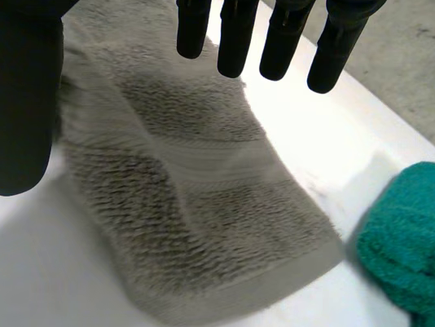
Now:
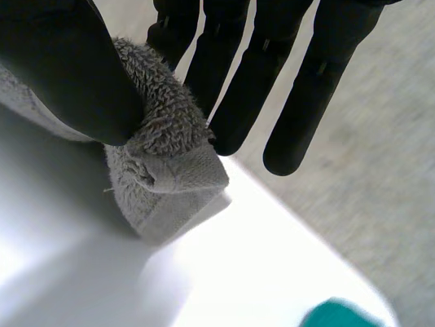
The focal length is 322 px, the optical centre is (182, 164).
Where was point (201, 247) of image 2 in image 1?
[286, 108]
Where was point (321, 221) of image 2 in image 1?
[405, 101]
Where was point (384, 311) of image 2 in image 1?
out of view
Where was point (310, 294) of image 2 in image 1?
[395, 163]
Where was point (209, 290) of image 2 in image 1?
[298, 144]
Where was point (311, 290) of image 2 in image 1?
[396, 161]
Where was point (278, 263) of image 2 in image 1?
[361, 134]
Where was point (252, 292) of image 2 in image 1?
[339, 152]
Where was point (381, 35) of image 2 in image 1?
out of view
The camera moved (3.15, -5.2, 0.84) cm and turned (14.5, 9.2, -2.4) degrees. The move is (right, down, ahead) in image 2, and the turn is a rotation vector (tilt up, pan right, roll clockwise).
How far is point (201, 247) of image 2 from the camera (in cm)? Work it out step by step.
In image 1: (286, 108)
Lens distortion: small
Without the rotation = (286, 108) rotated by (-14.5, -9.2, 2.4) degrees = (231, 194)
Shift in y = 194 − 247 = -53 px
Pixels from centre = 194 − 164 = 30 px
Depth = (focal length × move down − pixels from centre × move ahead) / shift = (322 × (-5.2) − 30 × 0.84) / (-53) = (-1674.4 − 25.2) / (-53) = -1699.6 / (-53) = 32.1 cm
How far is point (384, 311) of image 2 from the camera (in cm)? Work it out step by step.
In image 1: out of view, so can't triangulate
Estimated depth ≈ 54.3 cm
